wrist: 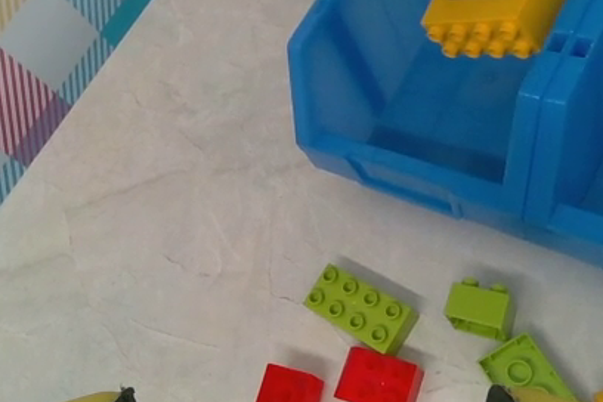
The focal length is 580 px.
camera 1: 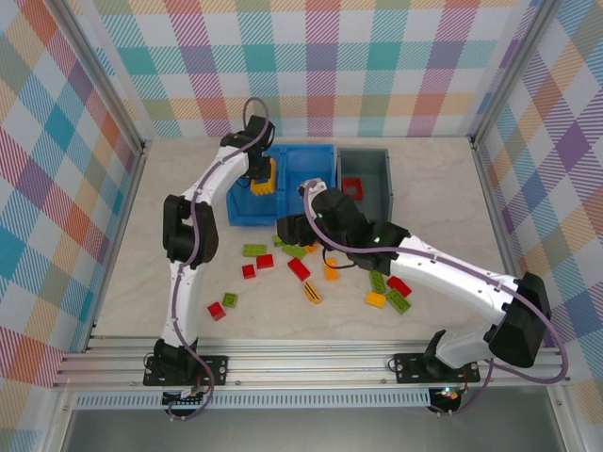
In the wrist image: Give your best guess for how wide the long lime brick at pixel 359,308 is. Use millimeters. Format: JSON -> {"answer_mm": 32}
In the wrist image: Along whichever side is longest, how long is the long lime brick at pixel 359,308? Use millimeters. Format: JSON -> {"answer_mm": 65}
